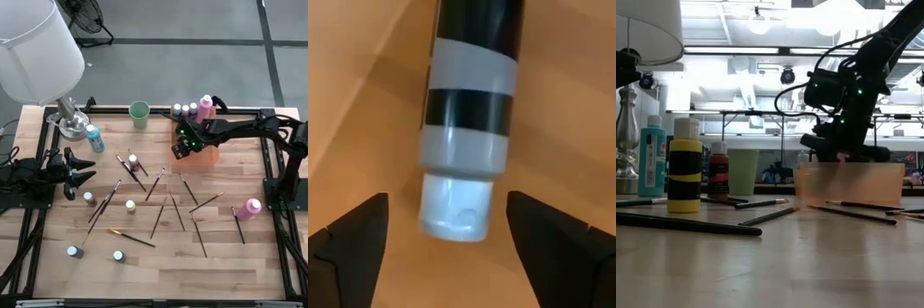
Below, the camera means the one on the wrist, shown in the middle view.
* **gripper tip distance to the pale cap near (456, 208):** 13 millimetres
